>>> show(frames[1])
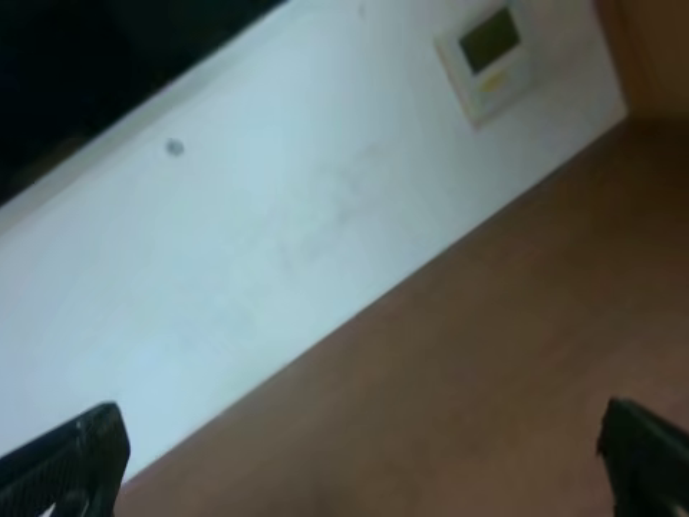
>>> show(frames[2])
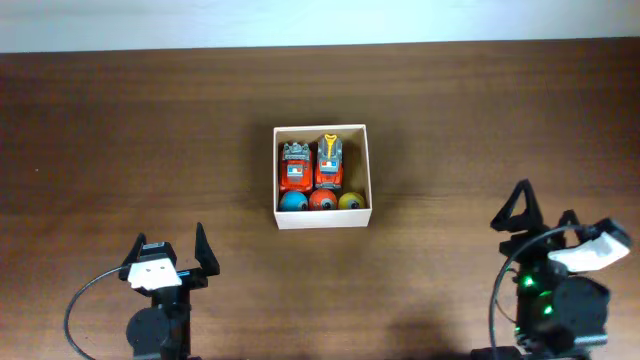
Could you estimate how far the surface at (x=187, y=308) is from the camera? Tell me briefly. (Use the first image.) It's about 62.5 cm away.
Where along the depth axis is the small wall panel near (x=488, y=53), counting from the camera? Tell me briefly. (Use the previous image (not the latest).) Roughly 60.0 cm.
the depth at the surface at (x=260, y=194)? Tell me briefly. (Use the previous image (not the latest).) Somewhere near 59.5 cm.
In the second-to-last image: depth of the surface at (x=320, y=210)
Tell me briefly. Maybe 62.3 cm.
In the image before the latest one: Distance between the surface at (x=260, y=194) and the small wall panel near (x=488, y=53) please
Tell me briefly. About 34.8 cm apart.
